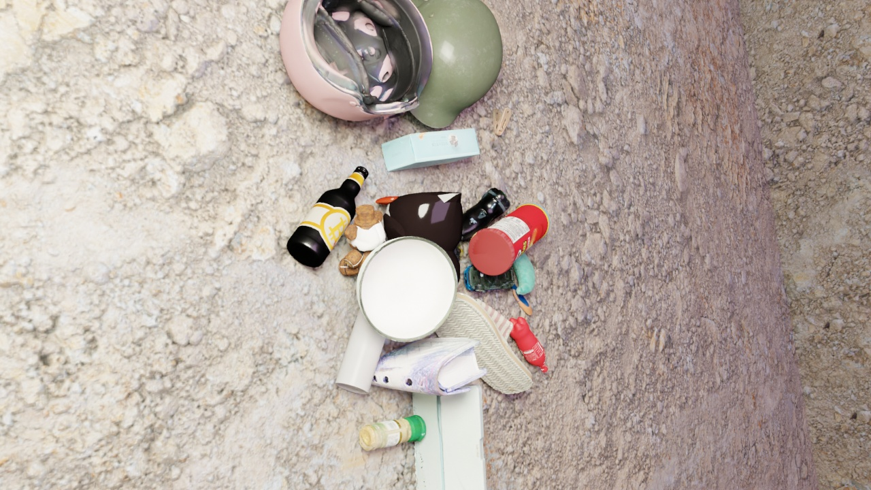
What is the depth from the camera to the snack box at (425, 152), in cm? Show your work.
Edges: (383, 156), (477, 140)
Real size across the line of sight: about 16.8 cm
Apparent size = sqrt((477 - 383)^2 + (156 - 140)^2) = 95 px
Focal length: about 620 px
Distance from the camera = focal length * real size / apparent size = 620 * 16.8 / 95 = 109.6 cm
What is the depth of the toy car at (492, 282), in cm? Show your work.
Edges: (463, 277), (516, 280)
Real size across the line of sight: about 10.1 cm
Apparent size = sqrt((516 - 463)^2 + (280 - 277)^2) = 53 px
Distance from the camera = focal length * real size / apparent size = 620 * 10.1 / 53 = 118.2 cm
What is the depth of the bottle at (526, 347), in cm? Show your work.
Edges: (511, 318), (546, 372)
Real size across the line of sight: about 12.9 cm
Apparent size = sqrt((546 - 511)^2 + (372 - 318)^2) = 64 px
Distance from the camera = focal length * real size / apparent size = 620 * 12.9 / 64 = 125.0 cm
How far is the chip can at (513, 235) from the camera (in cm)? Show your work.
Edges: (472, 264), (548, 216)
Real size across the line of sight: about 17.1 cm
Apparent size = sqrt((548 - 472)^2 + (264 - 216)^2) = 90 px
Distance from the camera = focal length * real size / apparent size = 620 * 17.1 / 90 = 117.8 cm
